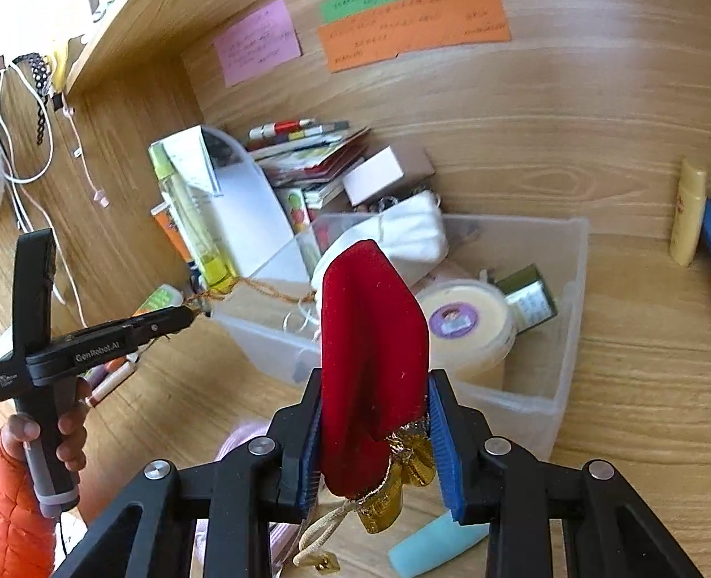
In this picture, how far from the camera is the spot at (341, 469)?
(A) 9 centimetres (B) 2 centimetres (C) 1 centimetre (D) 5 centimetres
A
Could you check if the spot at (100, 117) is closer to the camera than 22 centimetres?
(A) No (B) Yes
A
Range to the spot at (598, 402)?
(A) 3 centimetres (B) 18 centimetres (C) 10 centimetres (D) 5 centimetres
B
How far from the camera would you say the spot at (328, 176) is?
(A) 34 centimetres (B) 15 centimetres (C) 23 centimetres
A
